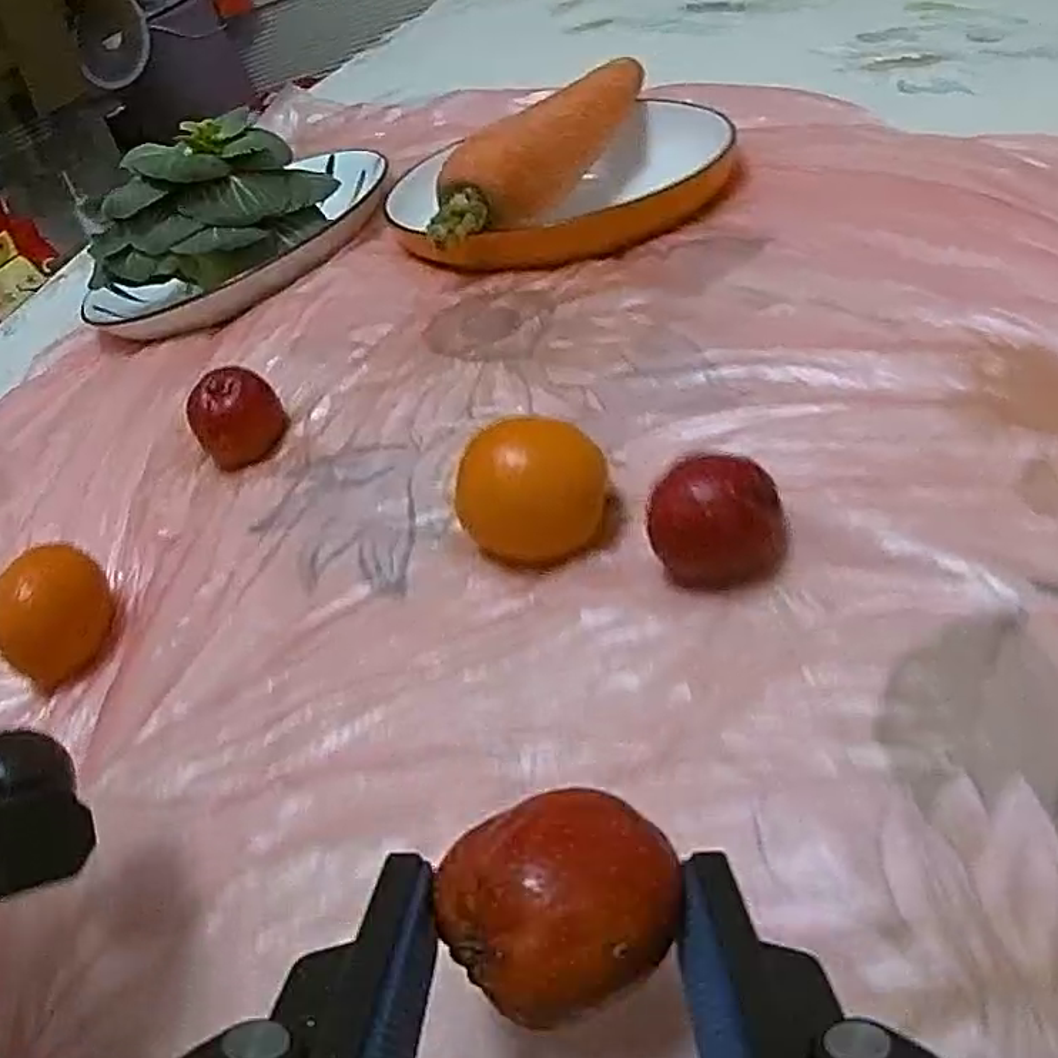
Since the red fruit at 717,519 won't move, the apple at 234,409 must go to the right in the image to meet it.
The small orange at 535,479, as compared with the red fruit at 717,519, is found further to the left in the image.
